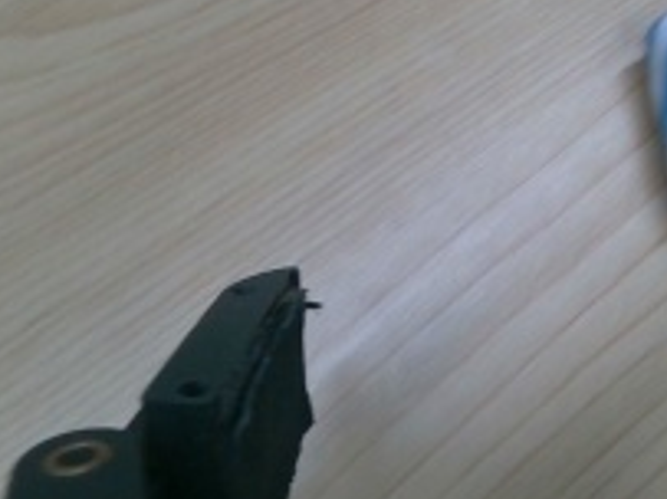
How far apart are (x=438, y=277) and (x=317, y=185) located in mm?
34

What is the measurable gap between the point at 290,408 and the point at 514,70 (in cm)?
10.5

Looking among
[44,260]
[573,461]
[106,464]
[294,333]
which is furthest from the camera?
[44,260]

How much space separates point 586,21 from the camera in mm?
165

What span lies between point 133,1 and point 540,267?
0.370ft

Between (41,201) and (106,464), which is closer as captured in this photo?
(106,464)

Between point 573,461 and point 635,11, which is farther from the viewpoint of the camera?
point 635,11

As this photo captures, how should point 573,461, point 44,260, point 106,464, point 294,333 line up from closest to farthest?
point 106,464 < point 294,333 < point 573,461 < point 44,260

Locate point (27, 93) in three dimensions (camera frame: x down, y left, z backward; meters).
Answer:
(-0.035, 0.068, -0.172)

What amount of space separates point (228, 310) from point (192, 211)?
0.075 metres

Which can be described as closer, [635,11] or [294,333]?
[294,333]

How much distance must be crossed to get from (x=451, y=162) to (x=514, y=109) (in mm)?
19

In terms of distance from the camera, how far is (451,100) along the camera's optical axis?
162 millimetres

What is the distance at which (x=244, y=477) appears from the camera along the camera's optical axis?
7.4cm

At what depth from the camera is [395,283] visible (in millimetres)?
152

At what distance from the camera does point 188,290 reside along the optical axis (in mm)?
156

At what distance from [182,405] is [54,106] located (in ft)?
0.396

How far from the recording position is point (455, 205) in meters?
0.156

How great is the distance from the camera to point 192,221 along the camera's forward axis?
0.525 feet

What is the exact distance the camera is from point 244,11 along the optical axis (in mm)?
173

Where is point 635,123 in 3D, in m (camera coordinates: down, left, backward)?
(-0.029, -0.069, -0.157)

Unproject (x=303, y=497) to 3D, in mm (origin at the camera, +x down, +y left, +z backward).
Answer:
(50, 6, -142)

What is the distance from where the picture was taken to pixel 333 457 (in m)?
0.144
